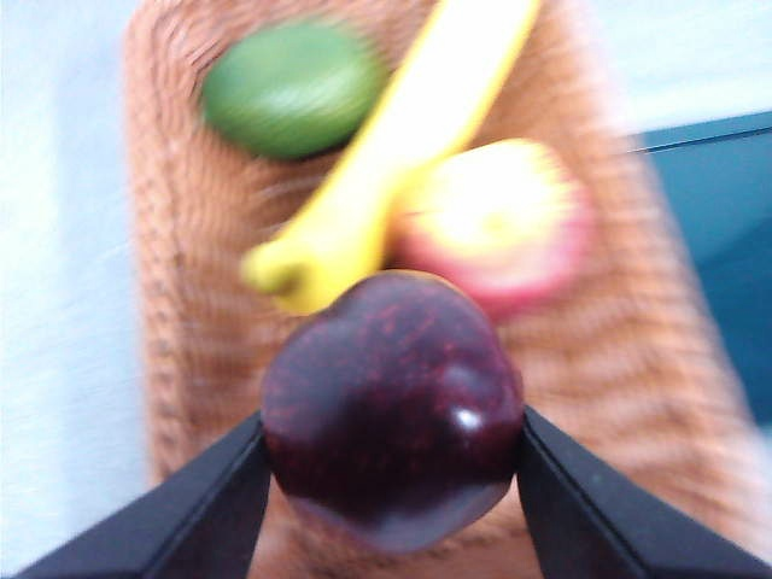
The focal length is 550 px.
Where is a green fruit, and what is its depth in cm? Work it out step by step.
Pixel: (291, 86)
Edge pixels: (247, 150), (336, 23)
Size in pixels = √((336 - 247)² + (150 - 23)²) = 155 px
Real size ≈ 6.9 cm
Distance = focal length · real size / size in pixels = 550 · 6.9 / 155 = 24.5 cm
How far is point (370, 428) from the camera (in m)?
0.087
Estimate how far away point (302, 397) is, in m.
0.094
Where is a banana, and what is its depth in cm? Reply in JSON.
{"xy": [386, 170], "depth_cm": 22.3}
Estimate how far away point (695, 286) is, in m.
0.271
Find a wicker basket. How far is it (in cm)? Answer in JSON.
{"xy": [180, 300], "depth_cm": 20.6}
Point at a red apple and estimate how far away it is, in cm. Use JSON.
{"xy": [496, 223], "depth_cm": 20.0}
